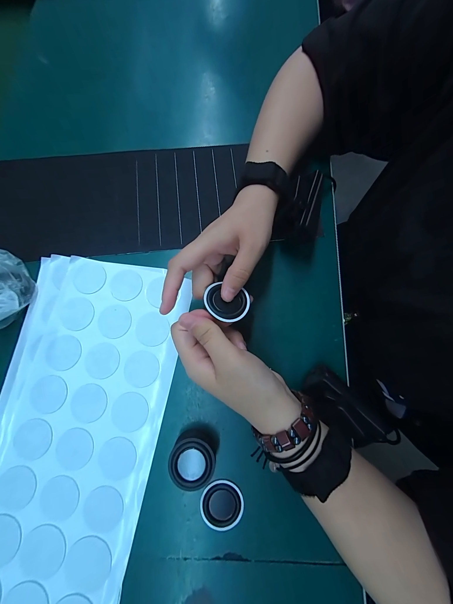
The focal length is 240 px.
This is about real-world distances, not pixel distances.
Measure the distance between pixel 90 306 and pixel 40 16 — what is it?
0.521 meters

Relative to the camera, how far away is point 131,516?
211mm

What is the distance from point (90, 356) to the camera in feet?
0.796

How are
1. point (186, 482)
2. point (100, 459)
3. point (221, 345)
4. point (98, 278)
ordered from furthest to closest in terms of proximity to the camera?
point (98, 278) → point (100, 459) → point (186, 482) → point (221, 345)

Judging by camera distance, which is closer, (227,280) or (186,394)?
(227,280)

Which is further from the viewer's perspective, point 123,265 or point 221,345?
point 123,265

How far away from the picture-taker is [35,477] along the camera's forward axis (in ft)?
0.709

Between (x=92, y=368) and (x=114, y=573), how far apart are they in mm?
173

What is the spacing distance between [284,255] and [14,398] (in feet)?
1.019

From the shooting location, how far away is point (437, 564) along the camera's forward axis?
0.166 m

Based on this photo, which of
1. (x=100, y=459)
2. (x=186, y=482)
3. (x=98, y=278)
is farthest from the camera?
(x=98, y=278)

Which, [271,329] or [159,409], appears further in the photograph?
[271,329]

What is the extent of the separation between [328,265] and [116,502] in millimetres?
313

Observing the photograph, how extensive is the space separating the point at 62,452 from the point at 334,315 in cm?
30.5

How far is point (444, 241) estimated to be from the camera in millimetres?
182

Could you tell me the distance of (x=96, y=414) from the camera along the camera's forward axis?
0.229 m

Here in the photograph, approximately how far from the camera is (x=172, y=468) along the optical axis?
0.649 feet

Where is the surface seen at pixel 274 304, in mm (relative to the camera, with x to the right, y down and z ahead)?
(54, 2, 266)

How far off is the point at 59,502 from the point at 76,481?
0.82 inches

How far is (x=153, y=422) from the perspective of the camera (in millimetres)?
228

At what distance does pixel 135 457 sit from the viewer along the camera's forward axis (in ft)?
0.724

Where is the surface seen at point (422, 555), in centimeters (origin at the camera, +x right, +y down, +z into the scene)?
(13.9, 18.0, 16.7)

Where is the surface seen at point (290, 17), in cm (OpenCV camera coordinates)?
(18.2, -80.6, 66.7)
